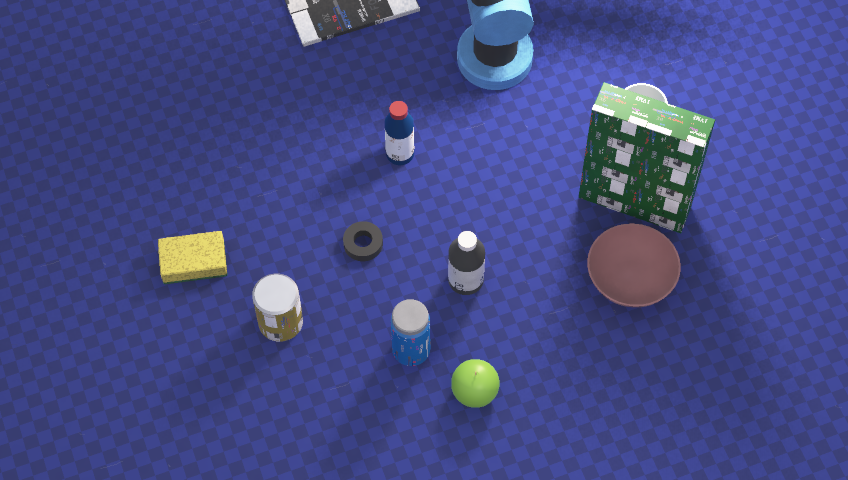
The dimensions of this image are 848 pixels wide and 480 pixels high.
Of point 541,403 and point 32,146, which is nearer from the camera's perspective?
point 541,403

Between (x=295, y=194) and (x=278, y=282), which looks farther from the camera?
(x=295, y=194)

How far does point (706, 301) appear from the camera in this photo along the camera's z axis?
277.1 centimetres

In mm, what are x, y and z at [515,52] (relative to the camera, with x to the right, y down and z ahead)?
(162, -332, 2950)

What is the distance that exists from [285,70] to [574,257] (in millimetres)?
630

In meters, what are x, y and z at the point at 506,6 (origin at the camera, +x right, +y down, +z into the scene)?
(0.138, -0.389, 2.779)

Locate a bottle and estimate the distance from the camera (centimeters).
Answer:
[399, 134], 280.9 centimeters

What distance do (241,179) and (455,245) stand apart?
43.1 cm

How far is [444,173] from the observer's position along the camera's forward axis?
2.89m

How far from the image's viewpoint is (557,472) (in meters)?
2.63

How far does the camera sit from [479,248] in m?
2.69

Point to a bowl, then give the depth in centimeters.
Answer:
(633, 265), 279.9 centimeters

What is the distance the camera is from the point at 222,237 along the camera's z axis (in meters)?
2.79

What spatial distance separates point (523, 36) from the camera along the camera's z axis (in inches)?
112.23

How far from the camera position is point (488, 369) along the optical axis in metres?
2.65

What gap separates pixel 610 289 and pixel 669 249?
11.9 centimetres

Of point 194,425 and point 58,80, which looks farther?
point 58,80

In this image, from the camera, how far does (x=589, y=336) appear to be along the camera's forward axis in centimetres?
274.2

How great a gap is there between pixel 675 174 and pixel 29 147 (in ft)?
3.69
